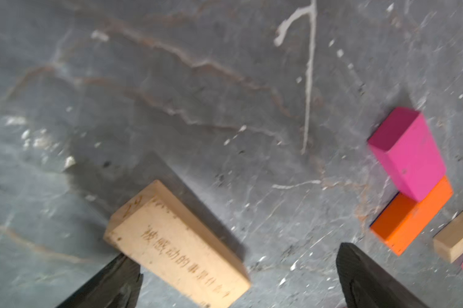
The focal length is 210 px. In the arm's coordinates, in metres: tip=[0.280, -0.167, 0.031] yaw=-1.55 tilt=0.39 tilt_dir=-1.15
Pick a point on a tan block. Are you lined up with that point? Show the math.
Tan block: pixel (176, 245)
Where the gripper would land: (227, 230)
Error right in the image ~ -0.027 m
Error up in the image ~ 0.011 m (measured parallel to the ground, though from here the point appears below the landing spot)
Image right, in the arm's axes = (cos(yaw), sin(yaw)) = (cos(-1.55), sin(-1.55)) = (0.021, -1.000)
Image up, in the arm's axes = (-sin(yaw), cos(yaw)) = (1.000, 0.021)
Move = error right * image right + error up * image up = -0.027 * (0.021, -1.000) + 0.011 * (1.000, 0.021) = (0.010, 0.027) m
New position = tip + move = (0.280, -0.167) + (0.010, 0.027) = (0.290, -0.140) m
Distance to move = sqrt(0.010**2 + 0.027**2) = 0.029 m
Lined up (within 0.02 m)? 0.029 >= 0.02, so no
